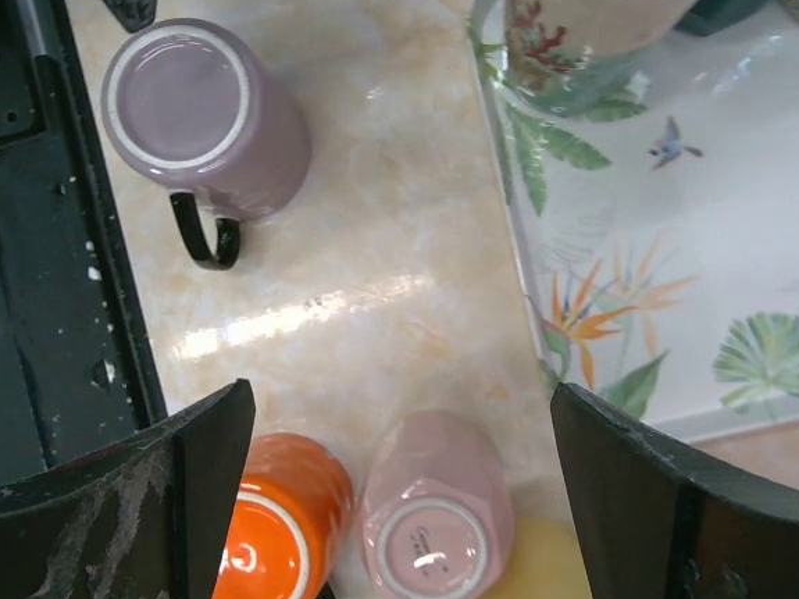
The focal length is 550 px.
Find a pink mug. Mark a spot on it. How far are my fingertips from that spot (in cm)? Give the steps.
Where the fingertips would meet: at (403, 395), depth ~ 14.9 cm
Pink mug: at (437, 524), depth ~ 23.3 cm
Ahead = object depth - fingertip depth = 23.3 - 14.9 = 8.4 cm
Right of the fingertips ~ 1.2 cm
Down from the fingertips ~ 6.7 cm
Distance = sqrt(ahead**2 + right**2 + down**2) = sqrt(8.4**2 + 1.2**2 + 6.7**2) = 10.8 cm
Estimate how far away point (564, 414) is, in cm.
13.8
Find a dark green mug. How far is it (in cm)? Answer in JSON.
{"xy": [730, 3], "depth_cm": 28.9}
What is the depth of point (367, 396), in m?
0.34
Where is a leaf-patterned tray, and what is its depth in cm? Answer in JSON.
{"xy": [687, 213], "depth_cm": 33.1}
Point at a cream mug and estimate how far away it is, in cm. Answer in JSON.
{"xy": [575, 35], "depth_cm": 23.1}
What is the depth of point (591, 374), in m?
0.34
